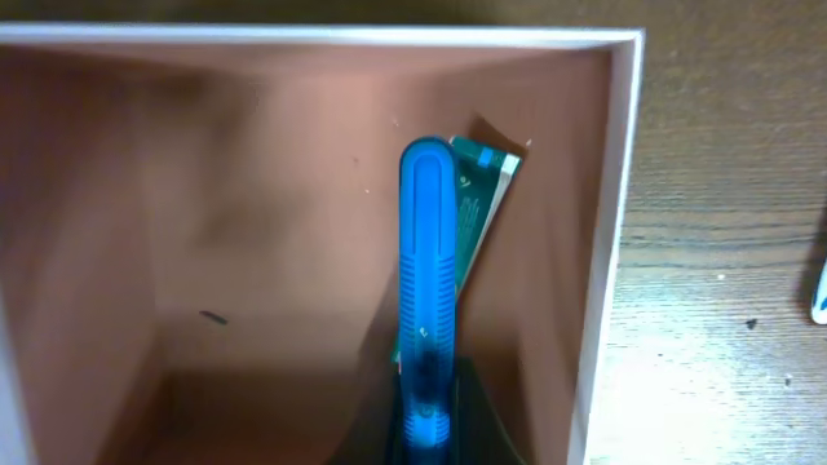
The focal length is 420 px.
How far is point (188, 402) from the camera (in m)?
0.235
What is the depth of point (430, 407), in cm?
8.1
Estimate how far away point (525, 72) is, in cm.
18.9
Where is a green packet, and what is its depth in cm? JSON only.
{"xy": [486, 165], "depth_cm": 19.3}
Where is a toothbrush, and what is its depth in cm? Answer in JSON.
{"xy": [427, 172], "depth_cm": 7.6}
